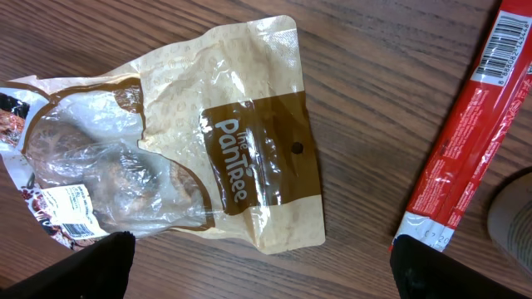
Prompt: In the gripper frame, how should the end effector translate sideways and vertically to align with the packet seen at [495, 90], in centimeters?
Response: Right 11.8 centimeters; up 4.2 centimeters.

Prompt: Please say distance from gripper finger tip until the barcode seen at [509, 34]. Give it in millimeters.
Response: 153 millimeters.

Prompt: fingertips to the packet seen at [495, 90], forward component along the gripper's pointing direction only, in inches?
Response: 2.6 inches.

